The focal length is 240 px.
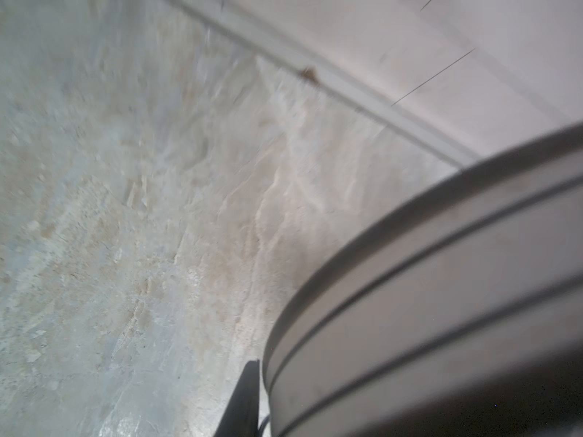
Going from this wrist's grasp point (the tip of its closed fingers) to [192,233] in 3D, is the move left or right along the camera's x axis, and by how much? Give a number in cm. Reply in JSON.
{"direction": "left", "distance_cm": 7.8}

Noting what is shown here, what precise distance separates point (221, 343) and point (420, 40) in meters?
0.305

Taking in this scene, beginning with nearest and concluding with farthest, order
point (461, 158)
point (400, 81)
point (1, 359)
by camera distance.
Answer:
1. point (1, 359)
2. point (400, 81)
3. point (461, 158)

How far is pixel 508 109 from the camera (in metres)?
0.277

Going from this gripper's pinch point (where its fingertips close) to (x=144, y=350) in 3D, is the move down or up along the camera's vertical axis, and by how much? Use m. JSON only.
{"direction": "down", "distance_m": 0.044}

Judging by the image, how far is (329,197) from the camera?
25.3 cm

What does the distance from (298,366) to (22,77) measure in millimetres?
255

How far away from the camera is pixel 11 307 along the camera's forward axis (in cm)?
15.6

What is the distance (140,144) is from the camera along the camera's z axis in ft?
0.627

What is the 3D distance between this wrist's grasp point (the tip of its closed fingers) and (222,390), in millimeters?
155

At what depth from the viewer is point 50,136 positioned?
0.169 meters

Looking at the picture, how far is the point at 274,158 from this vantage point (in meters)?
0.233

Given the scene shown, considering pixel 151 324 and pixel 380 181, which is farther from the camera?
pixel 380 181

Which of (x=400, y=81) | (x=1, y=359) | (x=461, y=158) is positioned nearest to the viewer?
(x=1, y=359)

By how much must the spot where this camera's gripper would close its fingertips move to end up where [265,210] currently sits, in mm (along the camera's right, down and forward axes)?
(-17, -62, 137)

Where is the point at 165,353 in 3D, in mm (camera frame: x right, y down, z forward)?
(-106, 106, 191)

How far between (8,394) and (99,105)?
0.208m

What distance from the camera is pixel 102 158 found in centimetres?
18.1

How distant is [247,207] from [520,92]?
0.915ft

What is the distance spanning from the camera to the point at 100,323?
175mm

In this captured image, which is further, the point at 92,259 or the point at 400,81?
the point at 400,81

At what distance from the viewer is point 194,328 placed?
201 mm

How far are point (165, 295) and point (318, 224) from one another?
0.496ft

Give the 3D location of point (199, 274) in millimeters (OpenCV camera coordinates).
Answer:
(-80, 45, 204)

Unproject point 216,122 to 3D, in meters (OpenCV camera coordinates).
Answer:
(-0.067, -0.078, 0.214)

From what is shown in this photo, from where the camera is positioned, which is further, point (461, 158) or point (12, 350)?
point (461, 158)

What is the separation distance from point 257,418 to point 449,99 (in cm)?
32.9
